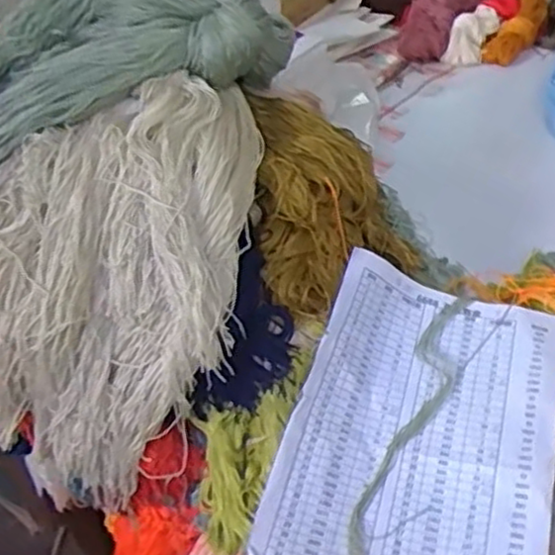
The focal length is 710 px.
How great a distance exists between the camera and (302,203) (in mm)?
550

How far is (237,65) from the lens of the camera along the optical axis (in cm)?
57.4

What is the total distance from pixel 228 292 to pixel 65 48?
0.225 metres

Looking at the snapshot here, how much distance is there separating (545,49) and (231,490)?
949 mm

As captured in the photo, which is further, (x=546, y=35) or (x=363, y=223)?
(x=546, y=35)

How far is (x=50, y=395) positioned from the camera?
554mm

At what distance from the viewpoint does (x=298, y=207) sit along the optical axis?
1.804ft

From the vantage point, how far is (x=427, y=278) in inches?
27.55

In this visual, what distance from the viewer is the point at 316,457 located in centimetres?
54.2

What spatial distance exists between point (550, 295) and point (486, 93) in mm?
537

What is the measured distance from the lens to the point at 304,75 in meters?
1.005

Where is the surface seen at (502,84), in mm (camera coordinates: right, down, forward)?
(351, -301, 1075)

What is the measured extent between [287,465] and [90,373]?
0.161 meters

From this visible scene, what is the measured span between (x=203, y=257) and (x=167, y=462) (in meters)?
0.163

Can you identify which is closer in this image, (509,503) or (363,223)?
(509,503)

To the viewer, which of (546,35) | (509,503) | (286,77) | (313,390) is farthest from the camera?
(546,35)

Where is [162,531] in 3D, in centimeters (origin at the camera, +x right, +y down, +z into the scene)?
(-11.4, 26.0, 74.9)

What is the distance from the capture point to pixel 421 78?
109.8 centimetres

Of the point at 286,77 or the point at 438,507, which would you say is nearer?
the point at 438,507

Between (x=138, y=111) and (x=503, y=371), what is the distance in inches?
13.88

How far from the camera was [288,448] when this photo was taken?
0.542 meters

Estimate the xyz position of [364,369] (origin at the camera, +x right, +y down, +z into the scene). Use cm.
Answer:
(7.3, 7.5, 57.6)

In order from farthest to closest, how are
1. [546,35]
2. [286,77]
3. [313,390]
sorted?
[546,35] > [286,77] > [313,390]
